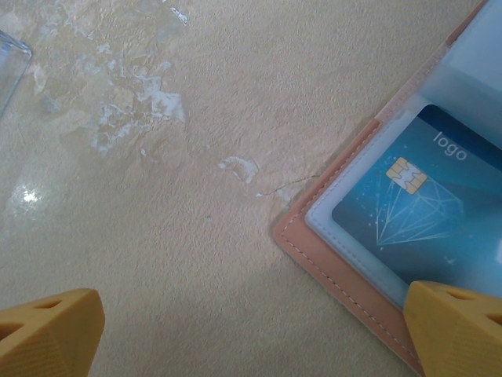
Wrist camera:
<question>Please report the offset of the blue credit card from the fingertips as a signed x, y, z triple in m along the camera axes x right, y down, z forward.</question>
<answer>(0.057, -0.027, 0.005)</answer>
